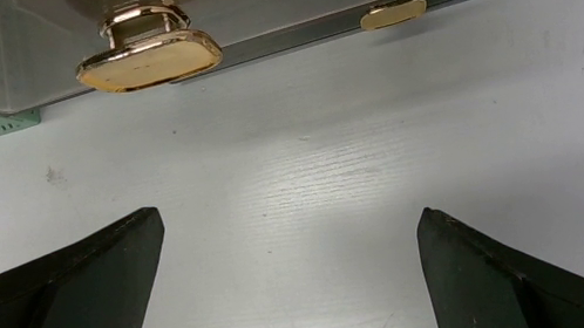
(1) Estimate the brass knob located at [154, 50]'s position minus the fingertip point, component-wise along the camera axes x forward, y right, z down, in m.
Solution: (-0.030, -0.034, -0.047)
